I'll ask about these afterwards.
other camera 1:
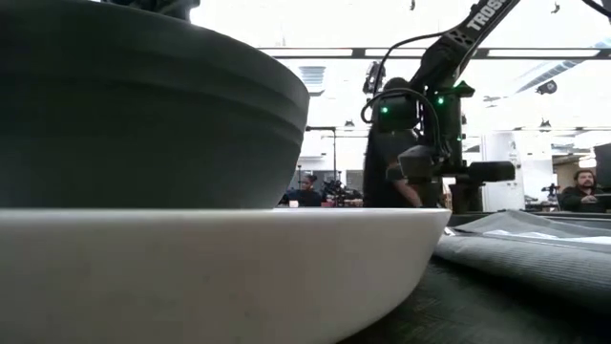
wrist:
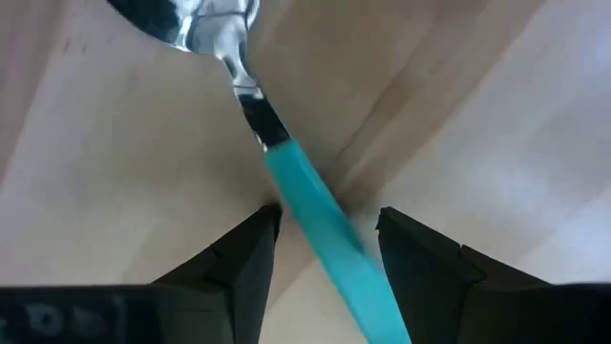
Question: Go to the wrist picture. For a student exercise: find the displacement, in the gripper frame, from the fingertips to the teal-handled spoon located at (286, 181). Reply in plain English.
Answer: 1.7 cm to the left, 1.7 cm up and 0.1 cm back in the hand's frame.

